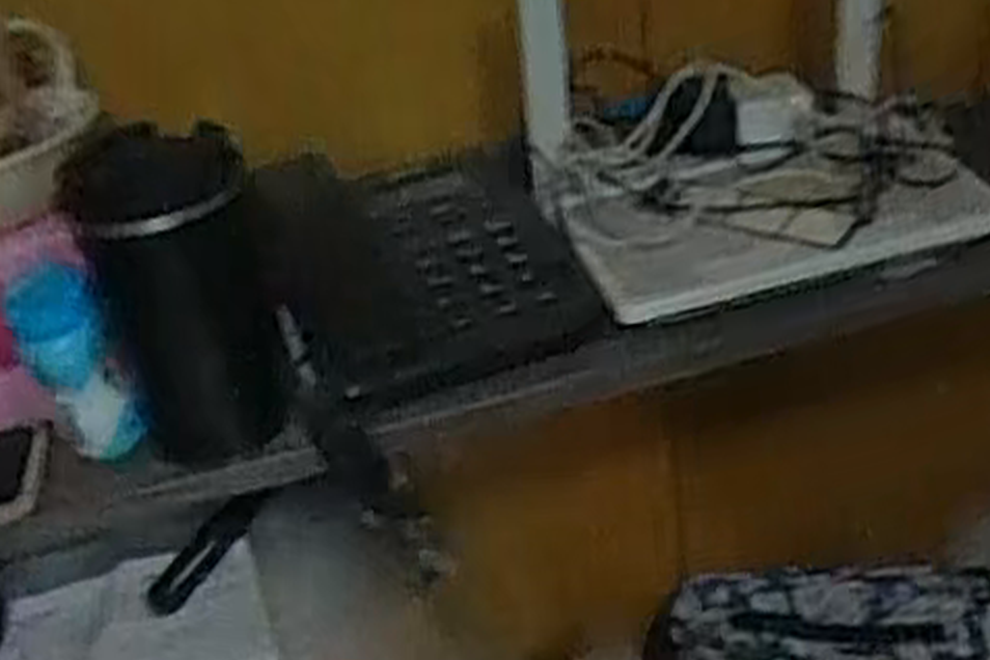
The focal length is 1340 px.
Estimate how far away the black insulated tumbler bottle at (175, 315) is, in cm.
65.9
